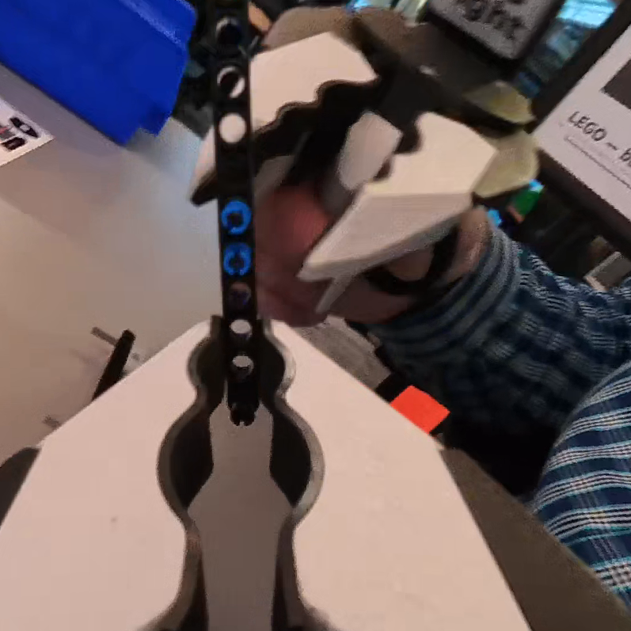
The image puts point <493, 96> at a depth of 0.240 metres.
Taking depth into account, point <318, 601> and point <441, 452> are 0.034 metres apart.
The 3D distance between point <332, 350> and point <1, 370> comes to 0.297 metres.
The estimated depth of point <318, 601> from the camera is 0.069 metres.
From the lens, point <441, 452> is about 0.095 metres away.
The offset in depth of point <332, 350> relative to point <325, 609> is 0.461 metres.
